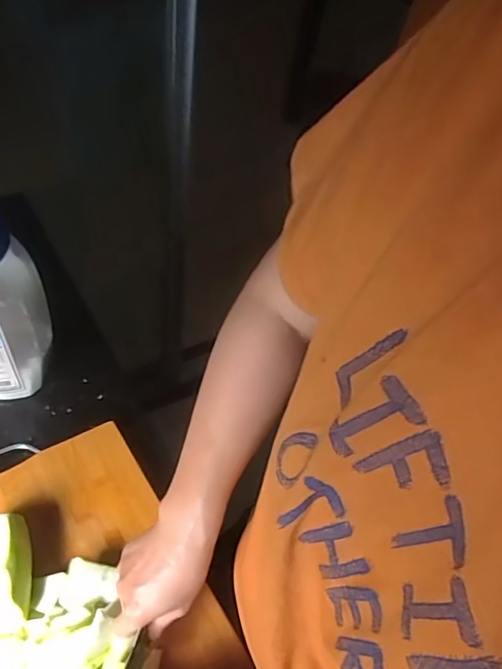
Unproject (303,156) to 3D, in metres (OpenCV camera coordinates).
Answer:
(0.028, -0.104, 0.401)

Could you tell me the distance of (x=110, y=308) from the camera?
1582 millimetres

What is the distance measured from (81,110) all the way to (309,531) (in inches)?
44.56

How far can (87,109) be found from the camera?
4.021 ft

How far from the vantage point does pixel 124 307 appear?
161.5cm

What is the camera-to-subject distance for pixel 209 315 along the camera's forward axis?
1832mm

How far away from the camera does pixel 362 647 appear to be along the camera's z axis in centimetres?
26.7

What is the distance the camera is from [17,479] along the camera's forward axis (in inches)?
22.11

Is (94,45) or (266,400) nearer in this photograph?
(266,400)

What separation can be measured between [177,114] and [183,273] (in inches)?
17.88

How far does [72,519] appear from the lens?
540 mm

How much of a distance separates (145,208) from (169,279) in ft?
0.73

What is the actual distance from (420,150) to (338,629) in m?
0.25

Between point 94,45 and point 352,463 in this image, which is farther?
point 94,45

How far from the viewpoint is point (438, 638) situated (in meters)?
0.23

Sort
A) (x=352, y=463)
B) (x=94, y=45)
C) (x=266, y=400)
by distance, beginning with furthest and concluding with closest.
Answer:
(x=94, y=45) > (x=266, y=400) > (x=352, y=463)

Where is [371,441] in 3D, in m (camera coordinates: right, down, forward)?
(0.058, 0.058, 0.273)

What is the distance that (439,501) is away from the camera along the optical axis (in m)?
0.25

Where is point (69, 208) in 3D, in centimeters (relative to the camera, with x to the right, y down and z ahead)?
(-44.7, -27.4, 135.5)

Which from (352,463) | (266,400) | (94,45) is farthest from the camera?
(94,45)

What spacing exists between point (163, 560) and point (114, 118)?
3.654 feet

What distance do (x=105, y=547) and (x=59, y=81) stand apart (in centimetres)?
92.8

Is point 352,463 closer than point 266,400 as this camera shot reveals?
Yes
